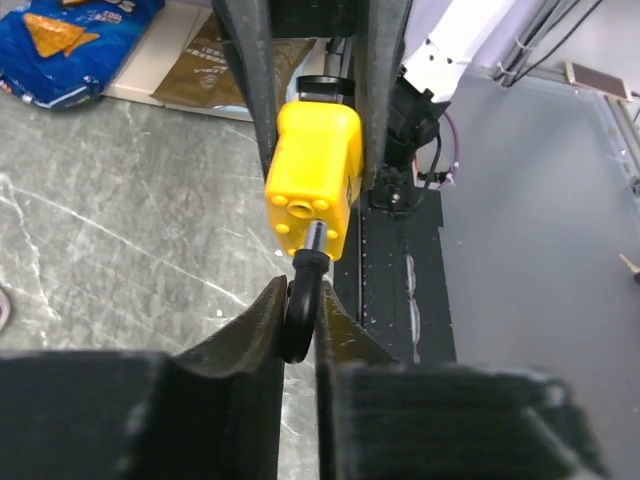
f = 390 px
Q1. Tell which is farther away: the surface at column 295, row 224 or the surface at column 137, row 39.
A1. the surface at column 137, row 39

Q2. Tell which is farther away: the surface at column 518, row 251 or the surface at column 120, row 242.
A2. the surface at column 518, row 251

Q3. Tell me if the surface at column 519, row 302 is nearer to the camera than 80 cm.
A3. yes

